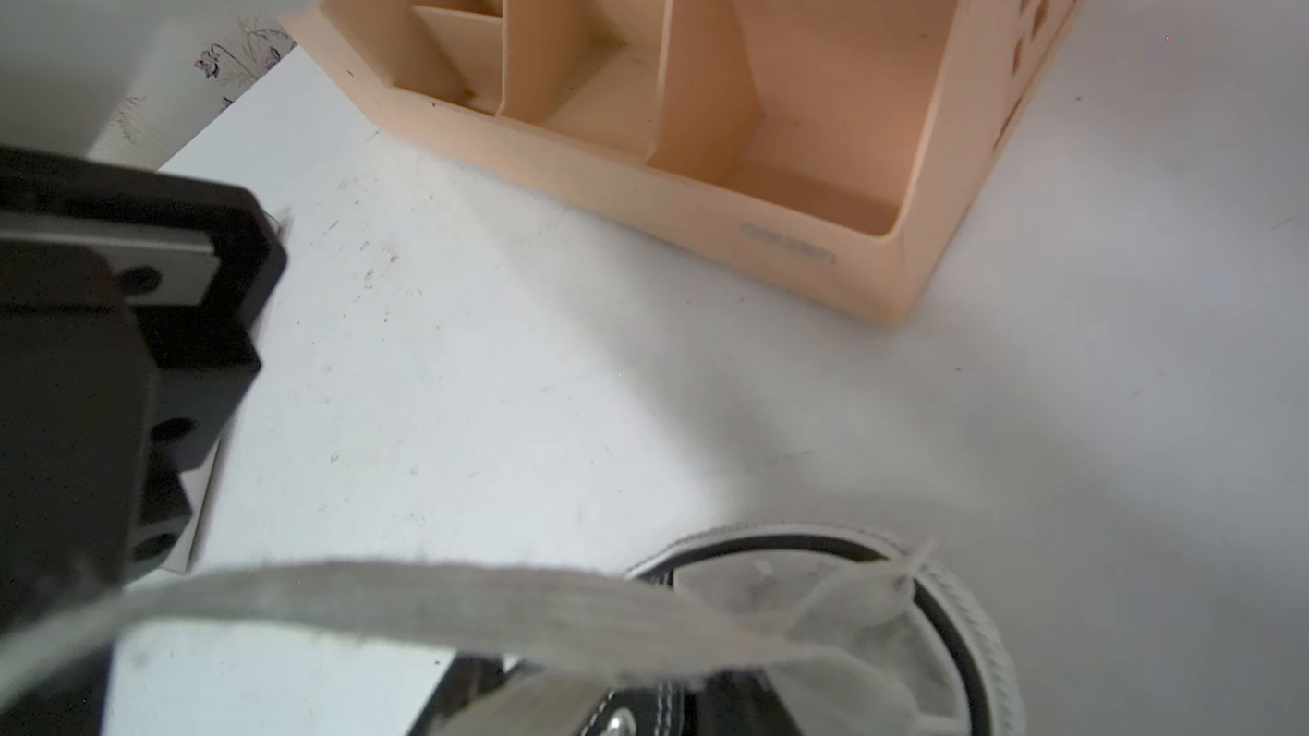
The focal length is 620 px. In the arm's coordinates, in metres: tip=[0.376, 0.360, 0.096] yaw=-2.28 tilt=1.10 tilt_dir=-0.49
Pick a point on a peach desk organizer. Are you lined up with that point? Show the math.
Peach desk organizer: at (754, 103)
Going straight down, the gripper lands at: (722, 714)
Error right in the picture ≈ 0.039 m
Error up in the picture ≈ 0.180 m
Picture right, in the arm's axes = (cos(yaw), sin(yaw)) = (cos(-2.28), sin(-2.28)) = (-0.651, -0.759)
Picture up, in the arm's axes = (-sin(yaw), cos(yaw)) = (0.759, -0.651)
Move = error right · picture right + error up · picture up = 0.039 · (-0.651, -0.759) + 0.180 · (0.759, -0.651) = (0.111, -0.147) m
Goal = tip + move = (0.376, 0.360) + (0.111, -0.147) = (0.487, 0.213) m
Distance to move = √(0.111² + (-0.147)²) = 0.184 m
Lined up (within 0.02 m)? 0.184 ≥ 0.02, so no
